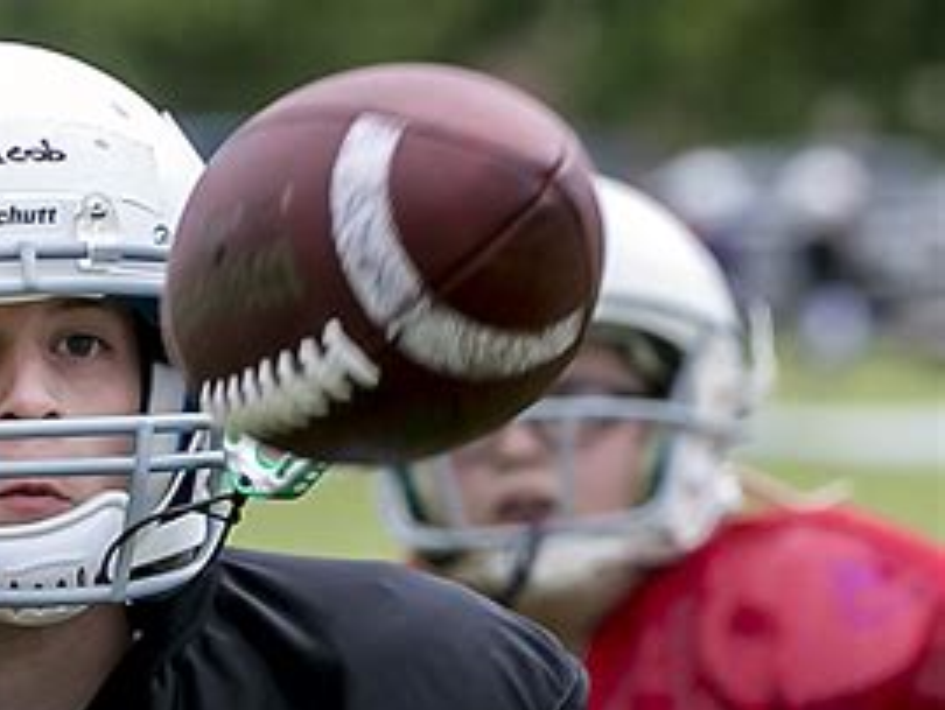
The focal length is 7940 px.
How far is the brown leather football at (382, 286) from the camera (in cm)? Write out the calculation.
Endpoints: (165, 270), (604, 267)
Real size ≈ 28.3 cm
Size in pixels = √((604 - 165)² + (270 - 267)²) = 439 px
Depth = focal length × real size / size in pixels = 7940 × 28.3 / 439 = 511.8 cm
